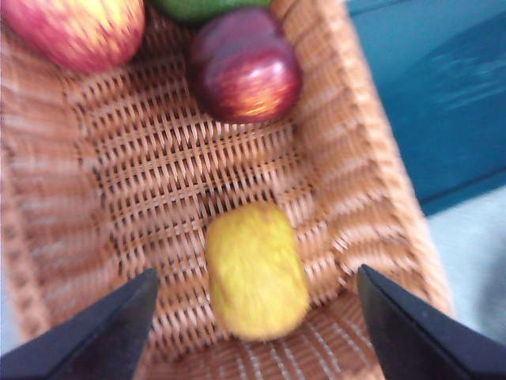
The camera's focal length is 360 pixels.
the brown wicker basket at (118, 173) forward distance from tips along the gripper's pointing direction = 0.11m.
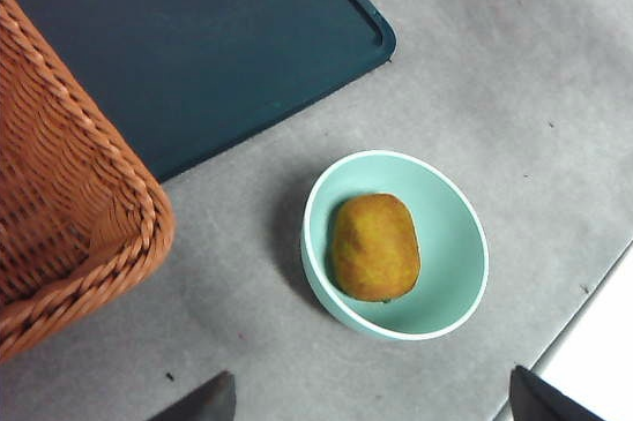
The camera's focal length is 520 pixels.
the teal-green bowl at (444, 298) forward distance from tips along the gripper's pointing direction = 0.20m.
